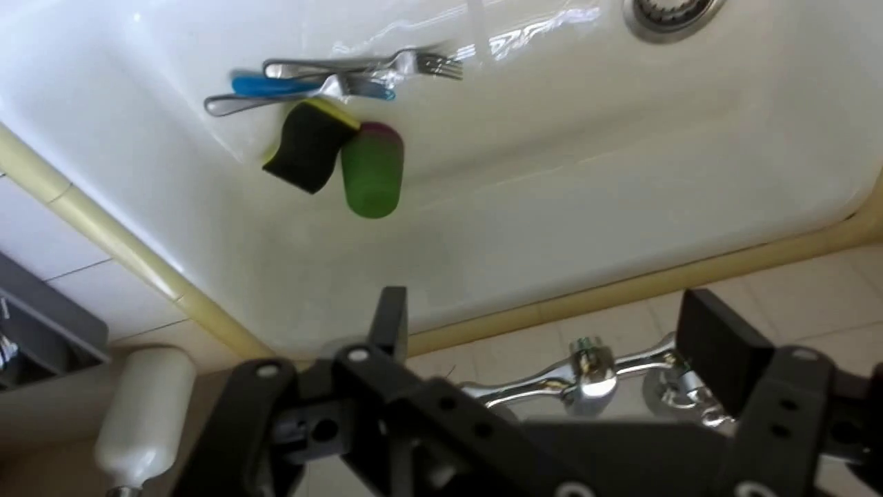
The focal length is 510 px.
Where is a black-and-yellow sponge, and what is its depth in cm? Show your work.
Position in the image: (310, 148)
Endpoints: (282, 126), (335, 161)
Size in the image = sqrt((335 - 282)^2 + (161 - 126)^2) = 64 px
Real size: about 7.2 cm
Distance = focal length * real size / size in the image = 510 * 7.2 / 64 = 57.4 cm
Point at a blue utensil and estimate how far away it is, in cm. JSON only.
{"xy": [273, 85], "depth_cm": 54.3}
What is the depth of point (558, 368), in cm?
49.1
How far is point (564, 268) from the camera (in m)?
0.61
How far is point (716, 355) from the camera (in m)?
0.14
